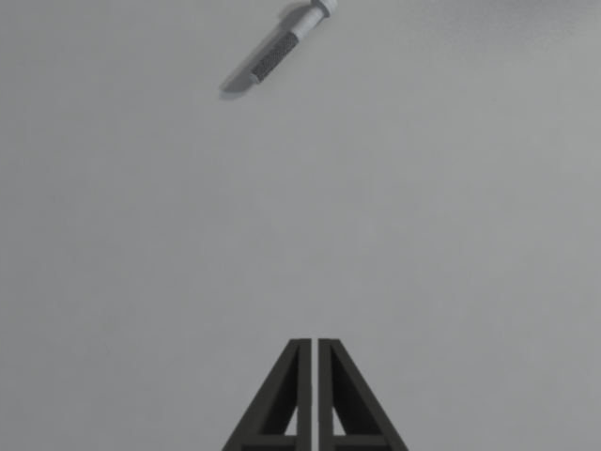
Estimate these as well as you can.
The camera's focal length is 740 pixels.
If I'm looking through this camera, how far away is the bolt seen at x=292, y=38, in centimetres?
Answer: 27.0 centimetres.
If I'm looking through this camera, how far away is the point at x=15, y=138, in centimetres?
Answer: 26.7 centimetres.
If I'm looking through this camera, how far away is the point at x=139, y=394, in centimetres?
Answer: 24.5 centimetres.
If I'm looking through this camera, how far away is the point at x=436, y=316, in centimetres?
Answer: 25.2 centimetres.
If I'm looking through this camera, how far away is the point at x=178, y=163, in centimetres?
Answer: 26.5 centimetres.
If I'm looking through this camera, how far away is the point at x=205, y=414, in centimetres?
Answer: 24.3 centimetres.
